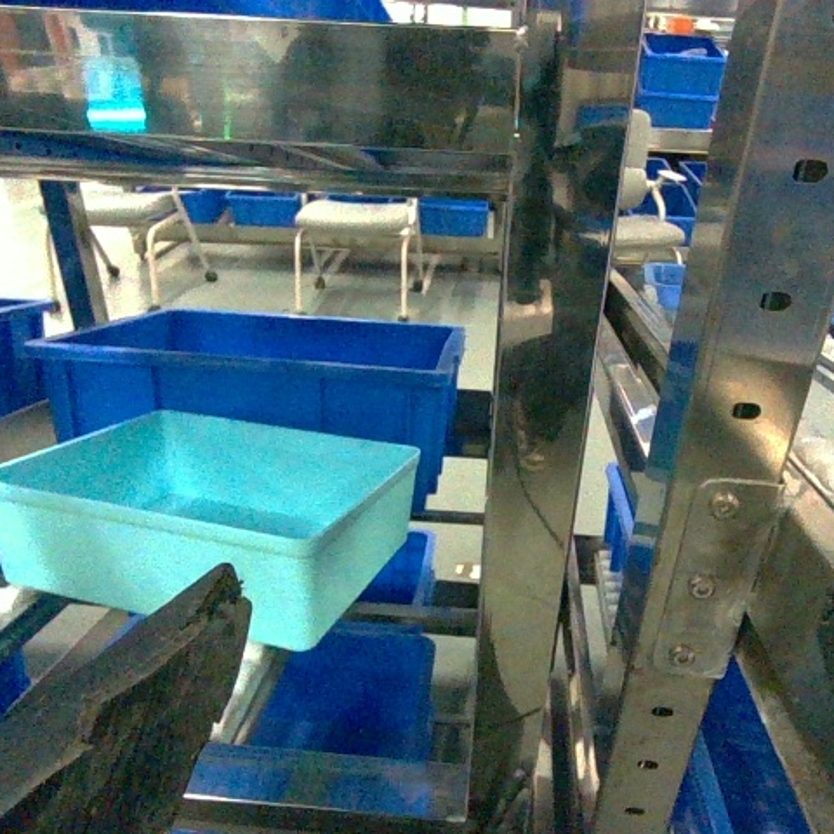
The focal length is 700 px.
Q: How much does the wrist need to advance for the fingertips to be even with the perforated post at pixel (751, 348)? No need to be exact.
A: Roughly 19 centimeters.
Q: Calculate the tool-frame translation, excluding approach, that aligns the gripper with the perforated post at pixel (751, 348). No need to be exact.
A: Shift 10 centimeters right and 4 centimeters down.
